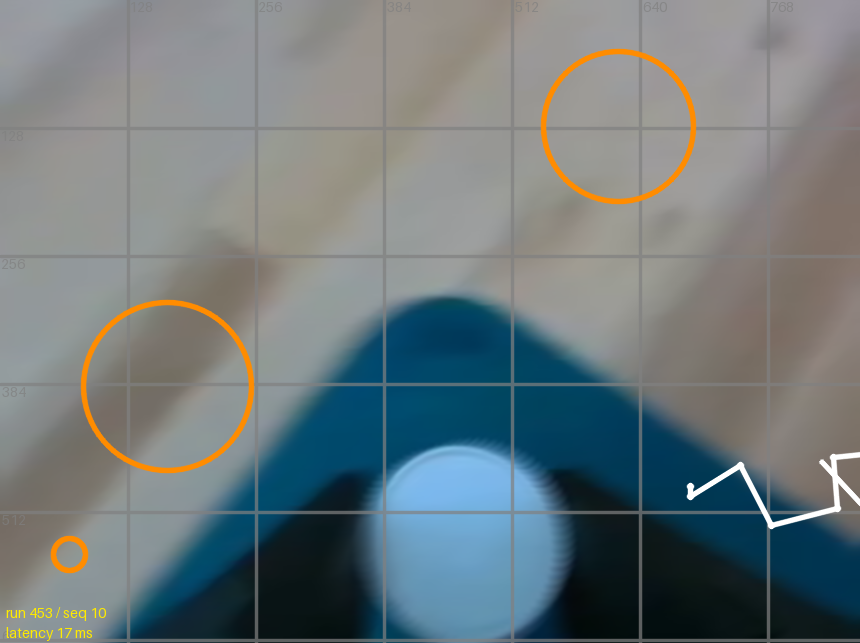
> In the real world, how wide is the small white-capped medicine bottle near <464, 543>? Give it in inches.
about 1.0 in
